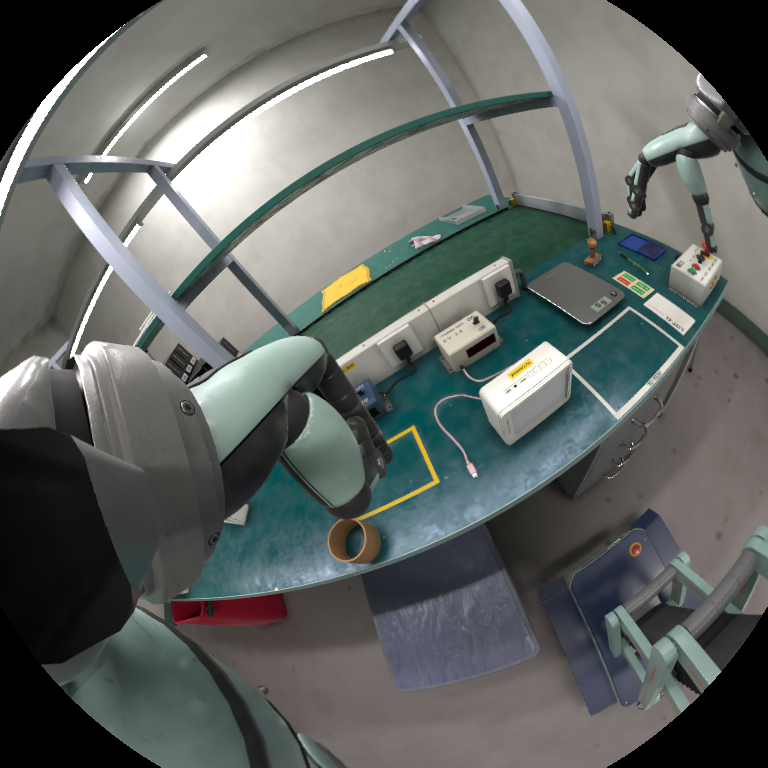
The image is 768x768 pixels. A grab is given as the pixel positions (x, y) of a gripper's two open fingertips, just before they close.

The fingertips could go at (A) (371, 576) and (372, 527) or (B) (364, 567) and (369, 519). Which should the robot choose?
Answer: B

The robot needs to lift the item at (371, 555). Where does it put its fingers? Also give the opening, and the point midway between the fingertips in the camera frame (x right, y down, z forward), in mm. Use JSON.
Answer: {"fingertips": [[368, 566], [372, 519]], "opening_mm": 89, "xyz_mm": [-23, 276, 409]}

